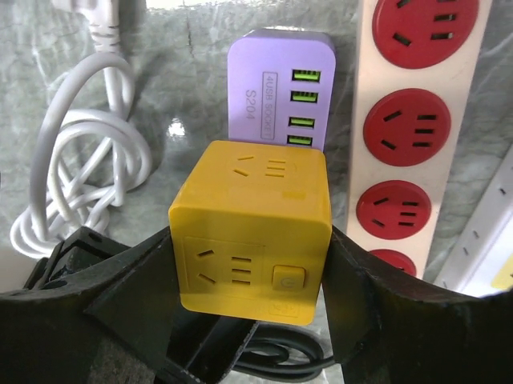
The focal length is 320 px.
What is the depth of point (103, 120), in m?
0.189
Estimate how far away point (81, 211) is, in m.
0.236
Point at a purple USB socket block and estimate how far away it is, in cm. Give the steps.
Location: (264, 58)
Edge pixels: (227, 81), (331, 92)
Size in pixels = √((331 - 227)² + (92 - 81)²) = 105 px
Real size ≈ 4.8 cm
Distance from the camera = focal length × real size / size in pixels = 320 × 4.8 / 105 = 14.6 cm
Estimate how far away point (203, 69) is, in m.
0.180
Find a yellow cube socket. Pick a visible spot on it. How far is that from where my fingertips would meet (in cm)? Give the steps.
Where the fingertips would meet: pixel (251, 229), depth ≈ 14.9 cm
Yellow cube socket: pixel (250, 212), depth ≈ 10.9 cm
Ahead = object depth - fingertip depth = 10.9 - 14.9 = -4.0 cm
Right of the fingertips ≈ 0.1 cm
Down from the fingertips ≈ -1.1 cm
Straight-line distance = √(ahead² + right² + down²) = √((-4.0)² + 0.1² + (-1.1)²) = 4.1 cm
